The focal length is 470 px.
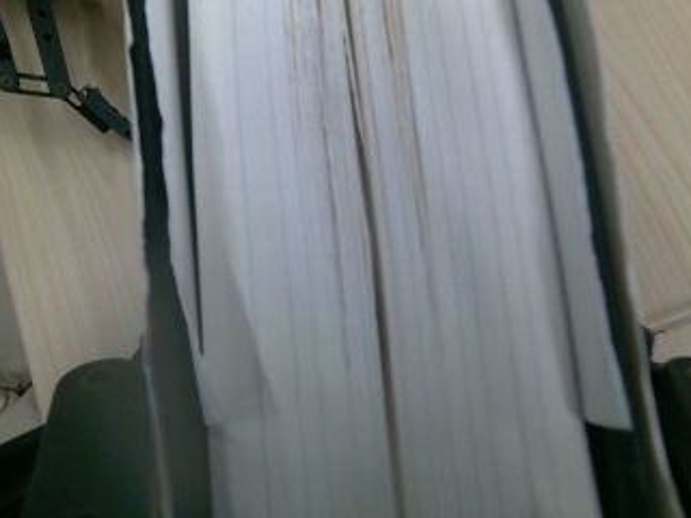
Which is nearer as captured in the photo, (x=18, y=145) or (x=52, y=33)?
(x=52, y=33)

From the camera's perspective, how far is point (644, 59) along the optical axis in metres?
0.279

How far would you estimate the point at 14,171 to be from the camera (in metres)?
0.269

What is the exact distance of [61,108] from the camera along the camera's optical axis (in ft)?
0.904

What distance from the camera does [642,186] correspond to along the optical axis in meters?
0.264

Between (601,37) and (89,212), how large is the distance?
1.042 ft

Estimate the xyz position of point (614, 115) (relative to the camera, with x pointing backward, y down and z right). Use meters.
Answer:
(-0.272, -0.083, 0.154)

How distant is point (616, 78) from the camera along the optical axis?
10.89 inches

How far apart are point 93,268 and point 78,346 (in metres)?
0.043

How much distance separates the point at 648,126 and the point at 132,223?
0.299 metres

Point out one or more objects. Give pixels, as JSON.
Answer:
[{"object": "thick white-covered book", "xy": [385, 260]}]

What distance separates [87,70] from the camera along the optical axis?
11.01 inches

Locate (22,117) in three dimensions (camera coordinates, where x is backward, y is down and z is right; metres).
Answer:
(-0.274, -0.085, -0.194)

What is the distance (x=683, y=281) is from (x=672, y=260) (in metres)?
0.012

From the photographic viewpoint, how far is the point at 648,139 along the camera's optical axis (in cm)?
26.9

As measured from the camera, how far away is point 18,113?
0.275m

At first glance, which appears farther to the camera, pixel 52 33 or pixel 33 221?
pixel 33 221

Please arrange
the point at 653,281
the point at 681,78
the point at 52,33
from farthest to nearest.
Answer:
the point at 681,78
the point at 653,281
the point at 52,33
